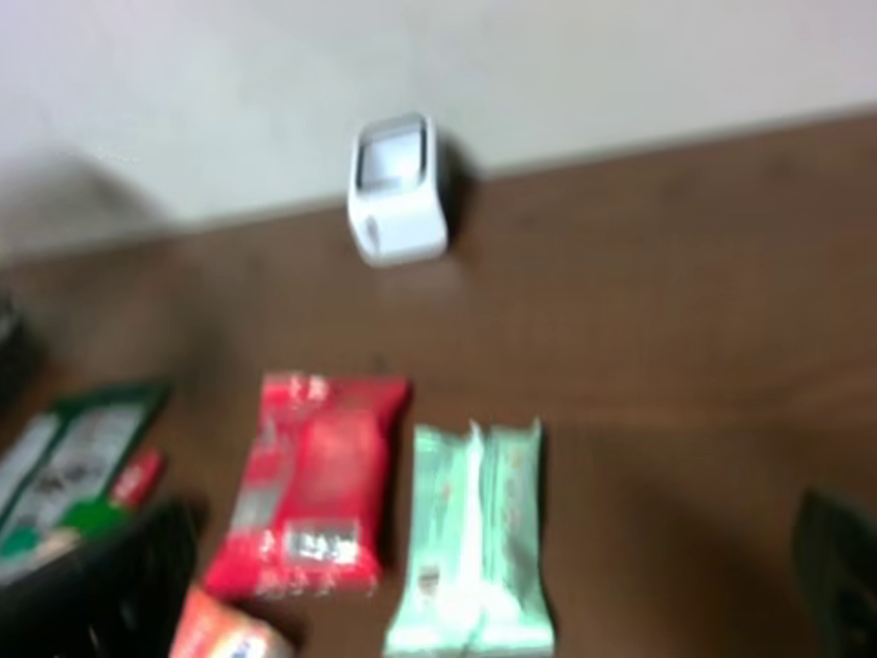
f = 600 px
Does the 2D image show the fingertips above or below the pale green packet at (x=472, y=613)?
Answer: above
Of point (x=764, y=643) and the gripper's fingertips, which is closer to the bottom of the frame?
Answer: point (x=764, y=643)
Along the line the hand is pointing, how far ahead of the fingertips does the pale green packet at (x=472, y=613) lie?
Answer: 12.9 centimeters
